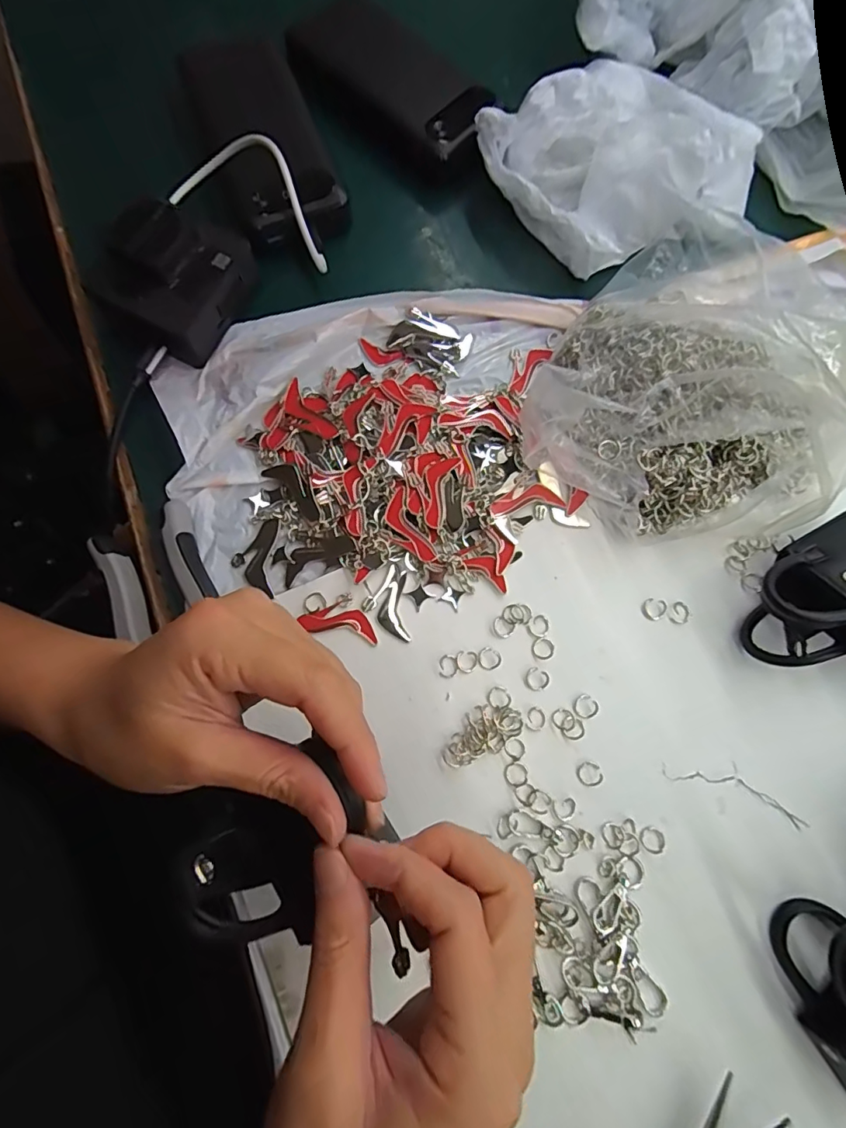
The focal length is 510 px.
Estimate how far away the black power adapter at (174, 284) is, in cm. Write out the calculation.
Edge pixels: (110, 227), (238, 320)
Real span ≈ 9.5 cm
Span in the image = √((238 - 110)² + (320 - 227)²) = 158 px
Distance from the camera = focal length · real span / span in the image = 510 · 9.5 / 158 = 30.7 cm
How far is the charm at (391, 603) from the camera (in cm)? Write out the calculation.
Edge pixels: (407, 552), (401, 641)
Real span ≈ 5.1 cm
Span in the image = √((407 - 401)² + (641 - 552)²) = 89 px
Distance from the camera = focal length · real span / span in the image = 510 · 5.1 / 89 = 29.2 cm
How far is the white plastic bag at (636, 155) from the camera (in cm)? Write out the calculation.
Edge pixels: (522, 225), (759, 128)
Real span ≈ 16.6 cm
Span in the image = √((759 - 522)² + (225 - 128)²) = 256 px
Distance from the camera = focal length · real span / span in the image = 510 · 16.6 / 256 = 33.1 cm
